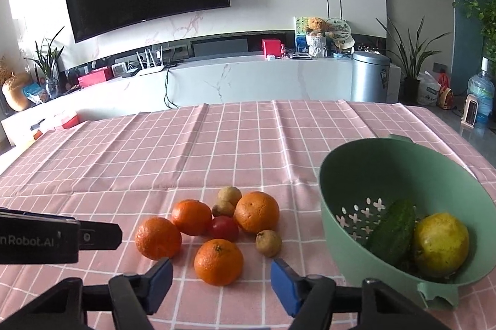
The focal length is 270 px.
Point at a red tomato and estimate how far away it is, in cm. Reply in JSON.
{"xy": [224, 227], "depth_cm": 27.2}
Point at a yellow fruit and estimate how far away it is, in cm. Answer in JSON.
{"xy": [440, 243], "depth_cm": 17.3}
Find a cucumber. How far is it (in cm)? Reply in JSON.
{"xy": [393, 232], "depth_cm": 19.1}
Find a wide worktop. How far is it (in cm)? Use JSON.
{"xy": [261, 132], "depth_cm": 47.8}
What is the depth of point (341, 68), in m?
1.494
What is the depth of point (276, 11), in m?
1.499
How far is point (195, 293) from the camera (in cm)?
23.7
